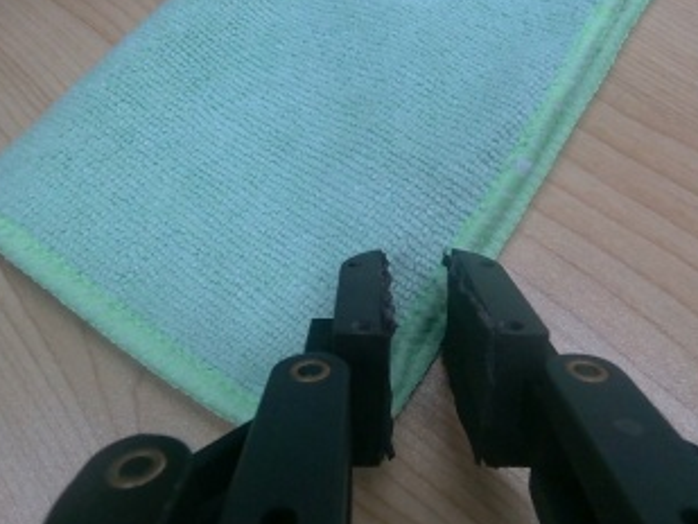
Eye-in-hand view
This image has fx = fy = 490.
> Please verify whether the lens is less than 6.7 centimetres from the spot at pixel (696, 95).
No.
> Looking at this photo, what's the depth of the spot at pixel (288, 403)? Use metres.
0.063 metres.
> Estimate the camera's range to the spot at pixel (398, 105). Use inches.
5.0 inches.
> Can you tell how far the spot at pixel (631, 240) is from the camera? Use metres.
0.114 metres.
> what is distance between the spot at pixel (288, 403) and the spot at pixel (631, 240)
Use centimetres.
9.4 centimetres.
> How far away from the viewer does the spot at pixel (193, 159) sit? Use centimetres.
12.5 centimetres.
